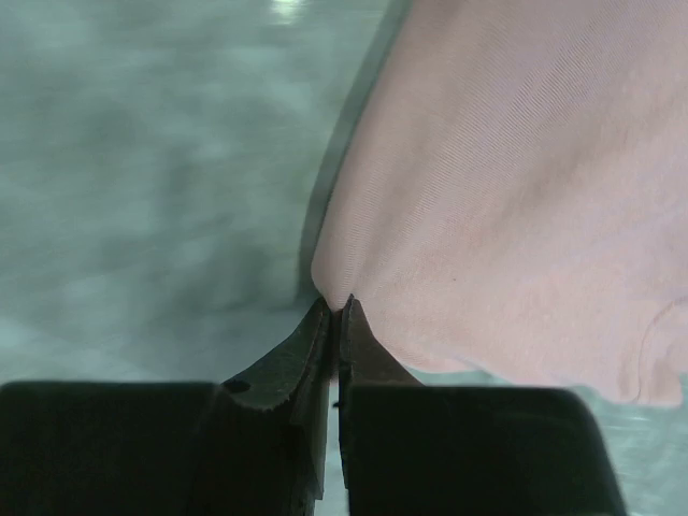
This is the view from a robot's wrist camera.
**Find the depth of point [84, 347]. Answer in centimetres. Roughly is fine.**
It's roughly 13 cm from the lens.

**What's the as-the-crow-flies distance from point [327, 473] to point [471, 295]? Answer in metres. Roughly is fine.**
I'd say 0.12 m.

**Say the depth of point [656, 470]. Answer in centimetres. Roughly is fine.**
It's about 32 cm away.

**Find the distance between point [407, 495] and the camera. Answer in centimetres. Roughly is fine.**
3 cm or so.

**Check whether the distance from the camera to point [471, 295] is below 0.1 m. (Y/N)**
N

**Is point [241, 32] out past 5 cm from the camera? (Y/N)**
Y

